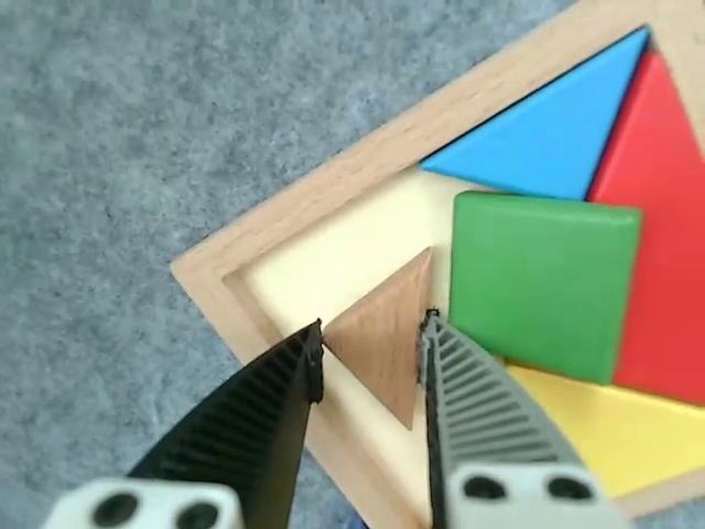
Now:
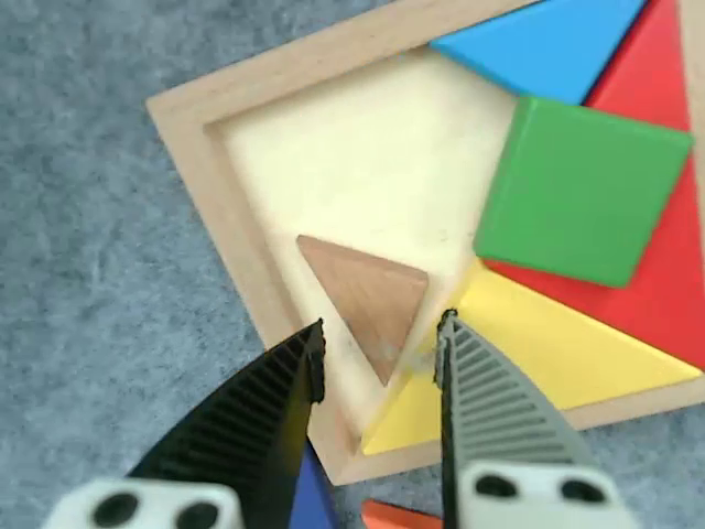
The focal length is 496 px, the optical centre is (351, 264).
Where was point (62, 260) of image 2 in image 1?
[124, 412]
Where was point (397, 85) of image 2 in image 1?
[395, 204]
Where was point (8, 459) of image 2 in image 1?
out of view
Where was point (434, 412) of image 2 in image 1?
hidden
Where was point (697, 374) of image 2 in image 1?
out of view
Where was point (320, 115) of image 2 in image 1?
[327, 245]
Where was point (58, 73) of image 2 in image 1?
[90, 252]
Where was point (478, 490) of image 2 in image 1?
on the gripper
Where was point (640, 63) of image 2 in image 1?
[641, 135]
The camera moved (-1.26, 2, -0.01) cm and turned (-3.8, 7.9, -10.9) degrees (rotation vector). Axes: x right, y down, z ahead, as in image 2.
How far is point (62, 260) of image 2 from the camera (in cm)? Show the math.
Match in image 1: (124, 412)
Lens distortion: small
Without the rotation = (124, 412) rotated by (3.8, -7.9, 10.9) degrees = (17, 332)
Shift in y = 332 − 260 = 72 px
Pixels from centre = 332 − 264 = 68 px
Depth = (focal length × move down − pixels from centre × move ahead) / shift = (496 × 2 − 68 × (-0.01)) / 72 = (992 − (-0.68)) / 72 = 992.68 / 72 = 13.8 cm
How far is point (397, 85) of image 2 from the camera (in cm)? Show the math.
Match in image 1: (395, 204)
Lens distortion: small
Without the rotation = (395, 204) rotated by (3.8, -7.9, 10.9) degrees = (341, 174)
Shift in y = 174 − 85 = 89 px
Pixels from centre = 174 − 264 = -90 px
Depth = (focal length × move down − pixels from centre × move ahead) / shift = (496 × 2 − (-90) × (-0.01)) / 89 = (992 − 0.9) / 89 = 991.1 / 89 = 11.1 cm
